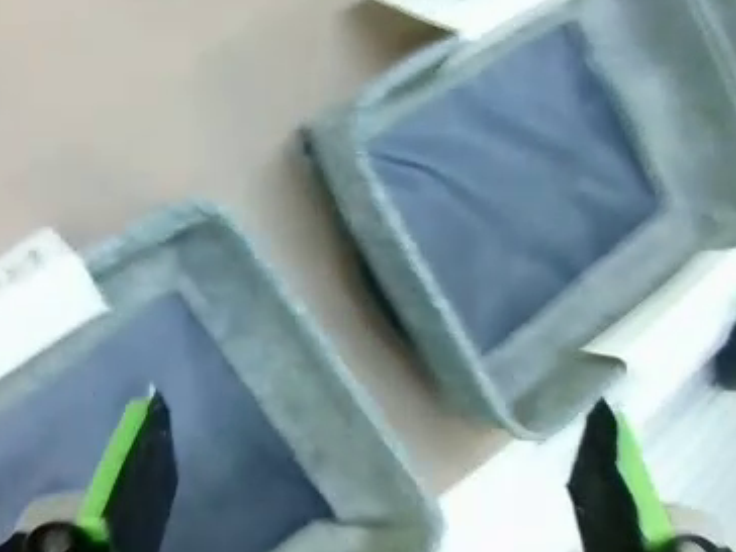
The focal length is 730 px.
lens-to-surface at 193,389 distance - 0.41 m.
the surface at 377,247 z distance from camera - 0.38 m.
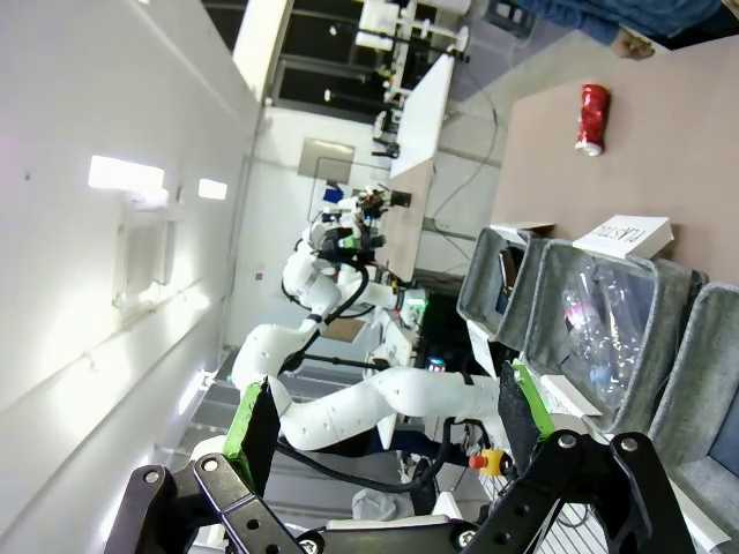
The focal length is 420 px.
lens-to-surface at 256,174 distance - 5.41 m.
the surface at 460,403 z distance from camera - 0.91 m.
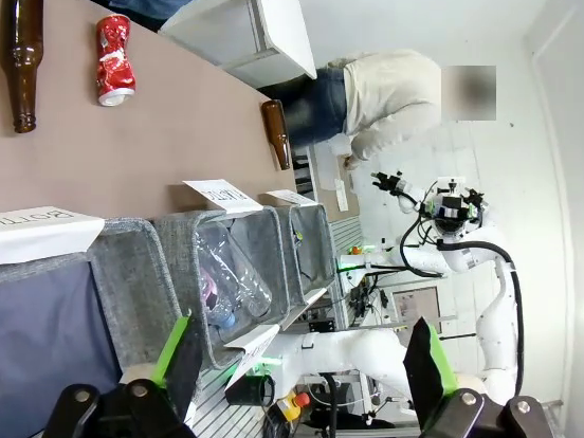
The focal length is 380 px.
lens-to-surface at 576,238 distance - 2.86 m.
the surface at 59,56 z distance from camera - 0.41 m.
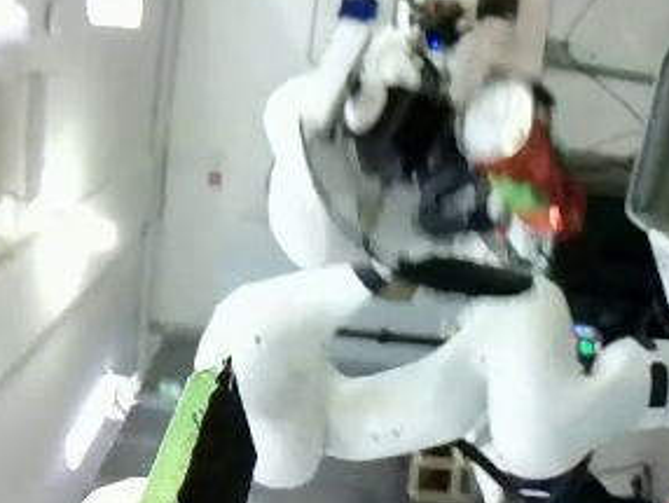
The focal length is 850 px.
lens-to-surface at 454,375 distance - 0.97 m.
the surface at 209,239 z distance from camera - 5.70 m.
